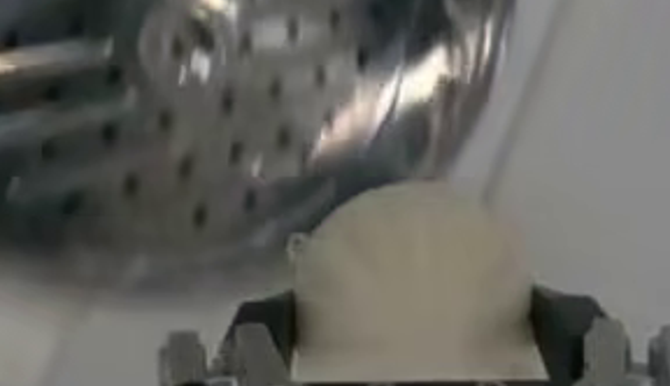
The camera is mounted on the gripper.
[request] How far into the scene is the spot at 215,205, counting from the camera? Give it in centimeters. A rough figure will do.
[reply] 34 cm, roughly.
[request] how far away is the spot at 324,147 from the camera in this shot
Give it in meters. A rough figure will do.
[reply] Approximately 0.36 m.
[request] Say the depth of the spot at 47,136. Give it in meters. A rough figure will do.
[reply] 0.31 m from the camera.
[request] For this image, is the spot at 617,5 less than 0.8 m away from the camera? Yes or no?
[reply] Yes
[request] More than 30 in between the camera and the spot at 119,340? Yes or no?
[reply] No
